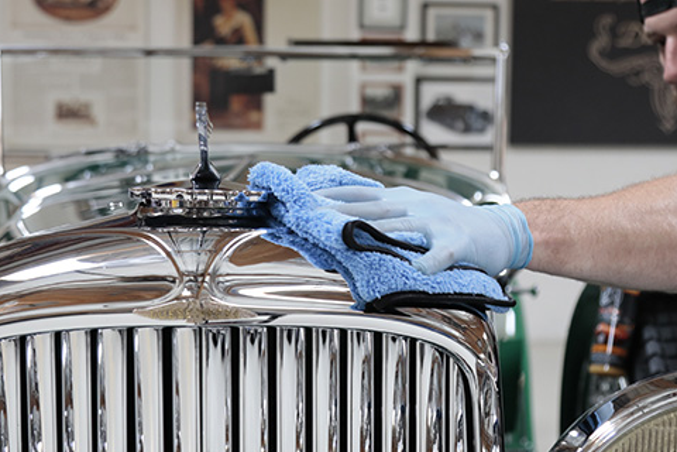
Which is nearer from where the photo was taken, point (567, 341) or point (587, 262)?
point (587, 262)

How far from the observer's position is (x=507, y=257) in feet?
3.45

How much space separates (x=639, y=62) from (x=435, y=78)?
1085 mm

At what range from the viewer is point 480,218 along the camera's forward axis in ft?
3.40

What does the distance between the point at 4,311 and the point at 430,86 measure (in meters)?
4.35

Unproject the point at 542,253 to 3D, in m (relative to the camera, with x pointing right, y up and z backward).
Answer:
(0.22, -0.03, -1.09)

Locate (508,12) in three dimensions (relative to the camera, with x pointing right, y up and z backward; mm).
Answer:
(897, 1127, -5194)

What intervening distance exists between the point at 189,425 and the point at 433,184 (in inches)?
45.2

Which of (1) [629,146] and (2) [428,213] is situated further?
(1) [629,146]

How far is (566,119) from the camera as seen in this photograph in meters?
5.20

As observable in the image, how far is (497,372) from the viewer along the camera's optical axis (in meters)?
1.01

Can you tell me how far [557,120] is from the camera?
5196 mm

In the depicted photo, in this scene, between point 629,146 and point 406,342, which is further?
point 629,146

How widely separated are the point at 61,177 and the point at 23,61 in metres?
3.66

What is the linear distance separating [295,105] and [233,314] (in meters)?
1.65

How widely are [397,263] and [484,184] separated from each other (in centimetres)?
120

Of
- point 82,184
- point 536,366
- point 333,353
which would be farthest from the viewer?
point 536,366

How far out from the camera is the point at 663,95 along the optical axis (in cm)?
522

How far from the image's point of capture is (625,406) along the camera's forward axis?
926 mm

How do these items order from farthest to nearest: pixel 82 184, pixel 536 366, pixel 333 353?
pixel 536 366 > pixel 82 184 > pixel 333 353

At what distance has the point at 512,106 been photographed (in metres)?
5.20

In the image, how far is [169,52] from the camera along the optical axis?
230 cm

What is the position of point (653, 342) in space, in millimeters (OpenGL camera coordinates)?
(511, -188, -1609)
